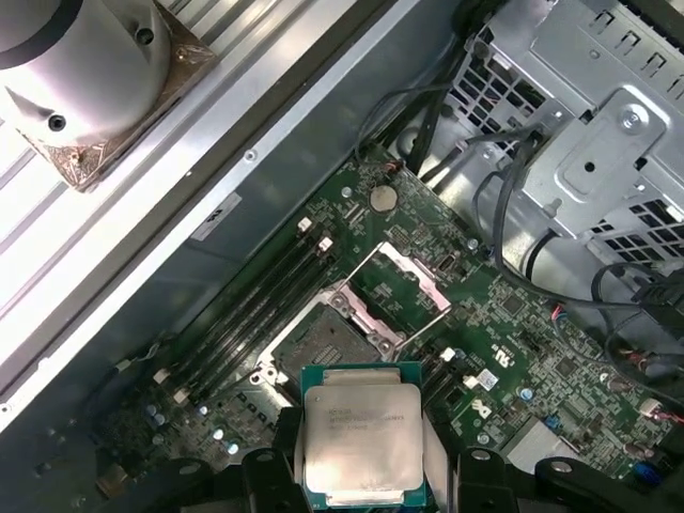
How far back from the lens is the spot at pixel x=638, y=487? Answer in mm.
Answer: 295
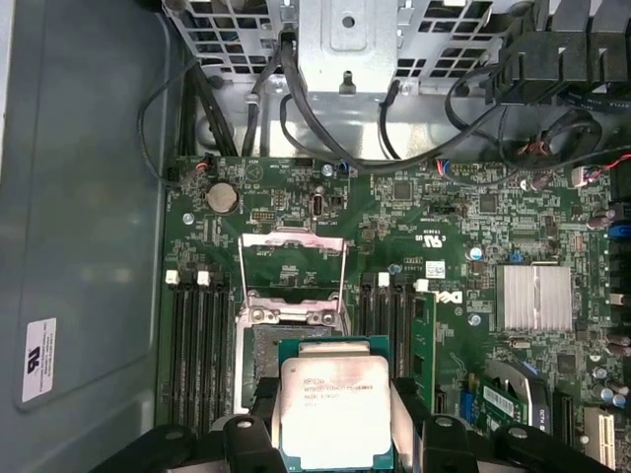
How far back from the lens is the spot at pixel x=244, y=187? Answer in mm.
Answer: 270
